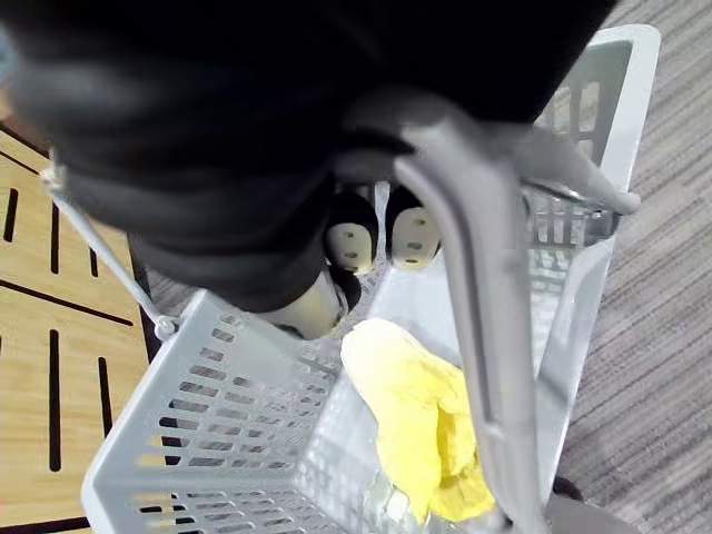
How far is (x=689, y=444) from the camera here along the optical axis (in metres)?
0.453

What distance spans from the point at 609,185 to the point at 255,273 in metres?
0.112

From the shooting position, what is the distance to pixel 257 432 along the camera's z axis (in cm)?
32.6

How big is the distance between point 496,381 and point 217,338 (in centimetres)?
26.1

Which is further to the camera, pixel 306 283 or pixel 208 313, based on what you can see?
pixel 208 313

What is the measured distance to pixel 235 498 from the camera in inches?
11.21

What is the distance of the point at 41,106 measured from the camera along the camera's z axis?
0.042 metres

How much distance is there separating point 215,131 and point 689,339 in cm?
67.8

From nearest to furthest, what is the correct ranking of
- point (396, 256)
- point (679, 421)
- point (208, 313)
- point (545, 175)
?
point (545, 175), point (396, 256), point (208, 313), point (679, 421)

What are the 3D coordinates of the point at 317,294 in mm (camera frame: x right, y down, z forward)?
(-8, 4, 91)

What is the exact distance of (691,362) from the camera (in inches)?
18.48

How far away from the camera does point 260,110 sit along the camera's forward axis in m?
0.048

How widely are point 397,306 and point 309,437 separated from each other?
17.5cm

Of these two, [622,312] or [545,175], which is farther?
[622,312]

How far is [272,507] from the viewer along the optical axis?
29.8cm

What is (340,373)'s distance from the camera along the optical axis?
38.8 cm

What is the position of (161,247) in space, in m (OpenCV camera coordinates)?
(-0.034, -0.006, 0.062)

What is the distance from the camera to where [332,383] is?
1.255ft

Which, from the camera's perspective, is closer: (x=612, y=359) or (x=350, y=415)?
(x=350, y=415)

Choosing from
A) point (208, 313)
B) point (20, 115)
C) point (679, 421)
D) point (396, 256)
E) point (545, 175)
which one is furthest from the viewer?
point (679, 421)

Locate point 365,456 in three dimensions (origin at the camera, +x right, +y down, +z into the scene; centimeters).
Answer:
(1.8, 17.8, 33.8)

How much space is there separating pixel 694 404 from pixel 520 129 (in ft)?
2.082
